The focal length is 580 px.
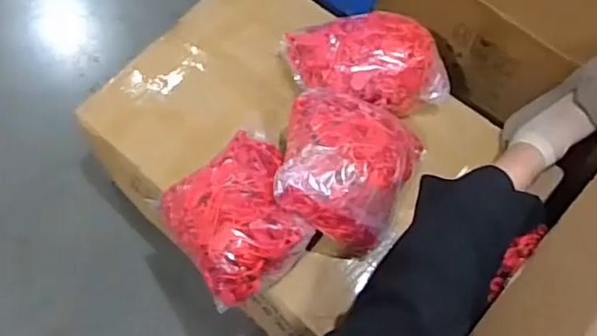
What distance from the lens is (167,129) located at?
0.97 m

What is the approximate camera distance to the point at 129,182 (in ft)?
3.17

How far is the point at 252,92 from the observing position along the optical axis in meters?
0.96

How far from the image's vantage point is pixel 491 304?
0.72 metres

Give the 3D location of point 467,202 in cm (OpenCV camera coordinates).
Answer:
(21.2, 4.5, 75.6)

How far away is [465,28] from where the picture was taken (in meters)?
1.11

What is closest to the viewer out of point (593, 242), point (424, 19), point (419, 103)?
point (593, 242)

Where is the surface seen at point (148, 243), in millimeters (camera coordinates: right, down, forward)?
(-289, 146, 1093)

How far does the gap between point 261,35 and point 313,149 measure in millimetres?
353

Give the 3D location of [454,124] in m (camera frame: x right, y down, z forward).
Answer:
(0.245, -0.067, 0.953)

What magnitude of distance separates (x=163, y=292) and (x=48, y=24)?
0.92 metres

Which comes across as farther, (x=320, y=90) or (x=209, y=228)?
(x=320, y=90)

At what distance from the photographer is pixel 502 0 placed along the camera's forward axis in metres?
1.00

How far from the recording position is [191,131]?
96.4 cm

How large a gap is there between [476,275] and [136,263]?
0.63 metres

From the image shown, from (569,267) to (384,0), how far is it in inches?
28.07

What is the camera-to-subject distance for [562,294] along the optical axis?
67.2 centimetres

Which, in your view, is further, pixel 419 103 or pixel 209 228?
pixel 419 103

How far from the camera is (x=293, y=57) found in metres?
0.93

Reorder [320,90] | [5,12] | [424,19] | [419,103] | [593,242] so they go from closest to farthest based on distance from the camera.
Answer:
[593,242]
[320,90]
[419,103]
[424,19]
[5,12]

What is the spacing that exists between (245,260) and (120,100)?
41.0 cm

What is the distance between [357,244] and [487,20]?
1.696 ft

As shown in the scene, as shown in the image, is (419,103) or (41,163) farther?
(41,163)
